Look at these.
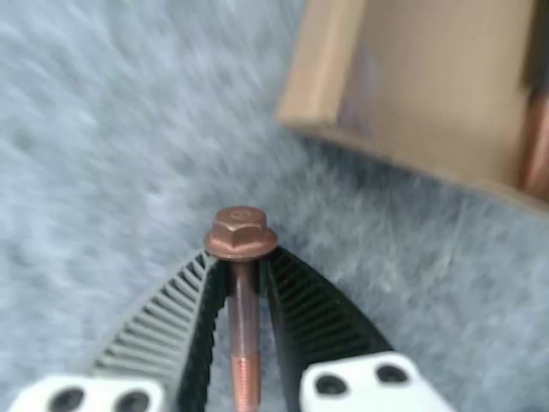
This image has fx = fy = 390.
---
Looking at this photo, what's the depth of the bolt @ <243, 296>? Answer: Approx. 11.6 centimetres.
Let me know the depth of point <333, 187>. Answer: Approx. 14.4 centimetres.
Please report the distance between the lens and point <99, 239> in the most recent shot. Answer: Approx. 13.2 centimetres.
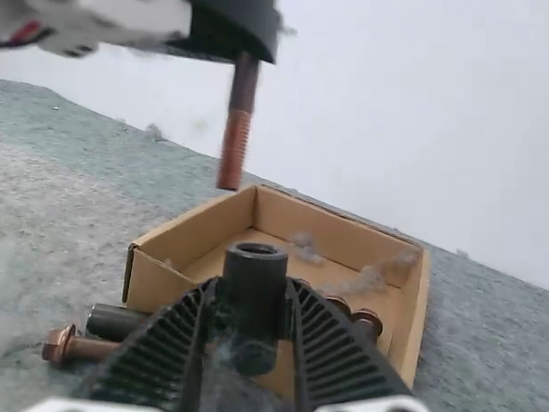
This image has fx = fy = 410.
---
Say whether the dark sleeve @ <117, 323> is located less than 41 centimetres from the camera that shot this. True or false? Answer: True.
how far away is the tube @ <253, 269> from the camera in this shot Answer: Approx. 11.5 centimetres.
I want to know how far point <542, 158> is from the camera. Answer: Approx. 37.6 centimetres.
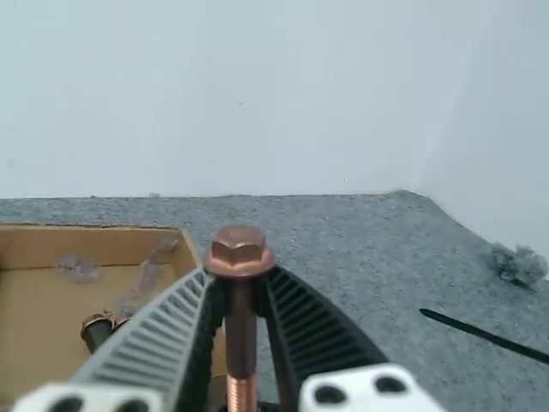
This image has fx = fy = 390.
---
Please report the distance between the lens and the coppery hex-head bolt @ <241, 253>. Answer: Approx. 10.9 centimetres.
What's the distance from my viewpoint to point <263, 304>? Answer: Approx. 11.6 centimetres.
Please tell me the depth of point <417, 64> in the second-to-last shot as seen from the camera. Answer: Approx. 38.5 centimetres.
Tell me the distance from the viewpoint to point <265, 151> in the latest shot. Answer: Approx. 63.5 centimetres.
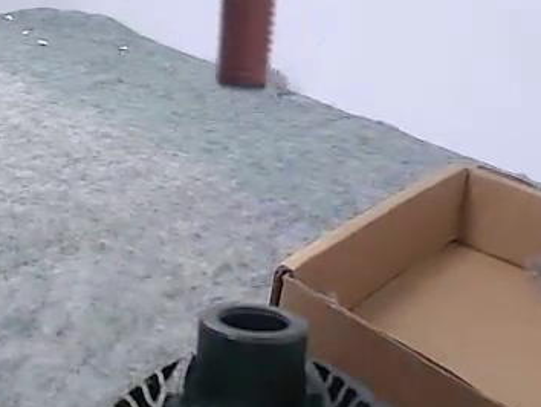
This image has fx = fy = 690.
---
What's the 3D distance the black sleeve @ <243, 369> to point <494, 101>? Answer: Approx. 39.2 centimetres.
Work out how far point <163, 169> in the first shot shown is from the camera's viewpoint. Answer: Approx. 12.9 centimetres.
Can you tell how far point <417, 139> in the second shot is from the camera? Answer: Approx. 41.1 centimetres.
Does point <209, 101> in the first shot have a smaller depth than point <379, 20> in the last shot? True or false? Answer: True.
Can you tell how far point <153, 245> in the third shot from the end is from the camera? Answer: Approx. 24.6 centimetres.
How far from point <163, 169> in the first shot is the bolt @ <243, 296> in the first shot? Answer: Approx. 5.0 centimetres.
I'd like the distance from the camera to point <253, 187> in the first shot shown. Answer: Approx. 13.7 centimetres.
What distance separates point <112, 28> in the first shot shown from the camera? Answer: Approx. 11.6 centimetres.
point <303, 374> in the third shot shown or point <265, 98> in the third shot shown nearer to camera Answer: Point <303, 374> in the third shot shown.
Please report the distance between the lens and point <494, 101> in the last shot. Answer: Approx. 46.0 centimetres.
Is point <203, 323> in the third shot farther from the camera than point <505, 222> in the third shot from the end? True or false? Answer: False.
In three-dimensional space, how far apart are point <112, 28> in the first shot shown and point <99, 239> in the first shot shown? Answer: Approx. 6.7 centimetres.
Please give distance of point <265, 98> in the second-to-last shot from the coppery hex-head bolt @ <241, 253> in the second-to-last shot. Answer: Approx. 50.3 centimetres.
